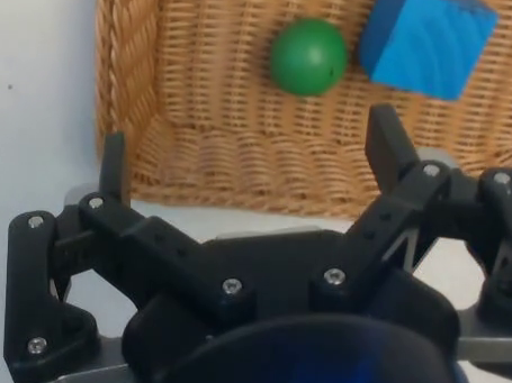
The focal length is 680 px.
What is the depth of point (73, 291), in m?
0.550
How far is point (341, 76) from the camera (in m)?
0.422
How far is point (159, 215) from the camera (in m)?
0.500
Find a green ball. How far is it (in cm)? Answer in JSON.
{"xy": [308, 56], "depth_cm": 38.3}
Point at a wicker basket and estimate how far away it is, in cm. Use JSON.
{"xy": [190, 19], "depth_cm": 40.8}
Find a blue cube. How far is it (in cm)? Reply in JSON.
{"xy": [428, 30], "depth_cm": 34.9}
